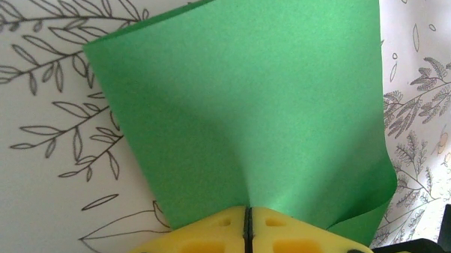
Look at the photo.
- Does the hand's line of travel pass the green sheet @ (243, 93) at a distance of 2 cm or less? True or false?
- False.
- Camera distance of the green sheet?
- From the lens, the green sheet is about 7.9 cm away.
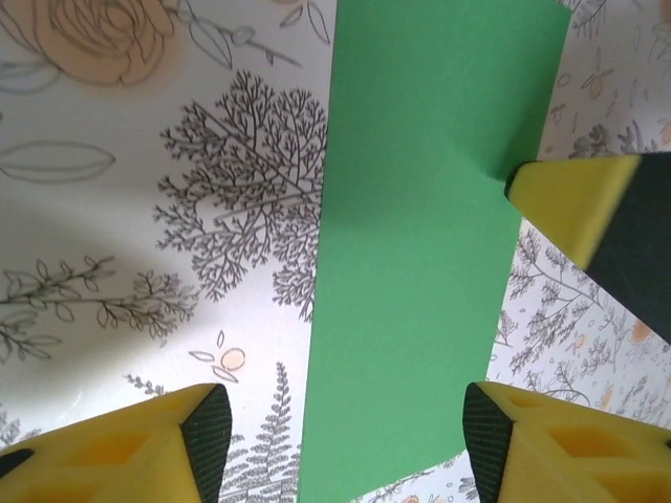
- Does the hand's line of travel pass the green sheet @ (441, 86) at a distance of 3 cm or less? True or false?
- False.
- Camera distance of the green sheet?
- From the lens, the green sheet is about 13.2 cm away.
